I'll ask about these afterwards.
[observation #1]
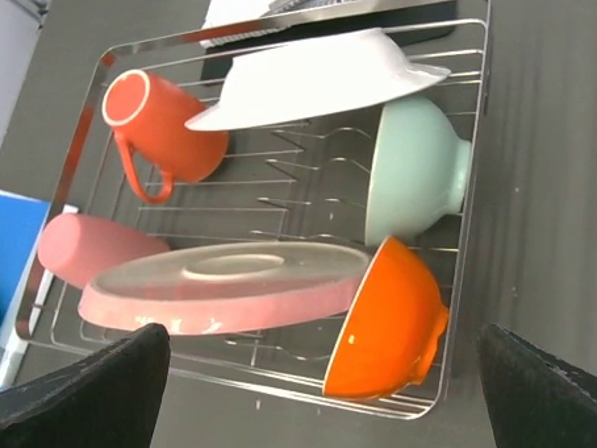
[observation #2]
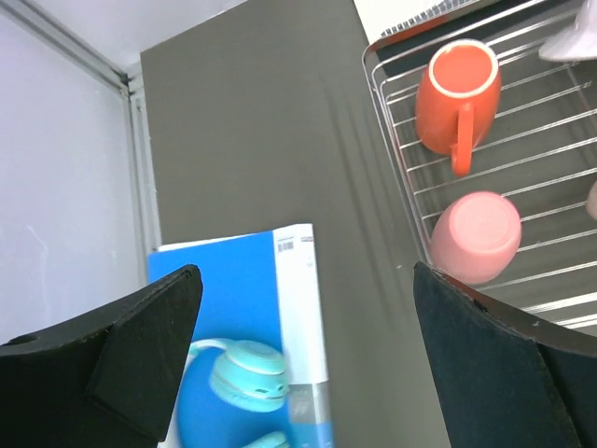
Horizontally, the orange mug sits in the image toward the right.
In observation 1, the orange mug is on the left.
